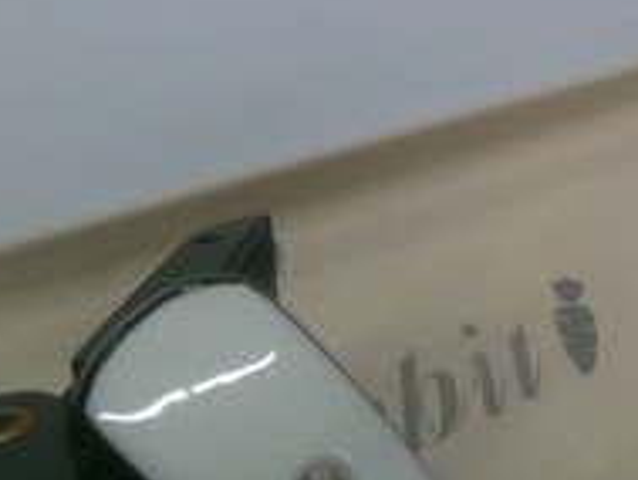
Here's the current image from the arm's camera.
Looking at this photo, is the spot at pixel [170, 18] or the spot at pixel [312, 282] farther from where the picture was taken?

The spot at pixel [170, 18].

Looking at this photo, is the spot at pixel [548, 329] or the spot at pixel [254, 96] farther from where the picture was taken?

The spot at pixel [254, 96].

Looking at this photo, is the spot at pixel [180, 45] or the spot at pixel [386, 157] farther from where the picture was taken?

The spot at pixel [180, 45].

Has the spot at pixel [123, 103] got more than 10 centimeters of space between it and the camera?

Yes.

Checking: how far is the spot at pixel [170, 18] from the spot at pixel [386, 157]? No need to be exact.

7 centimeters.

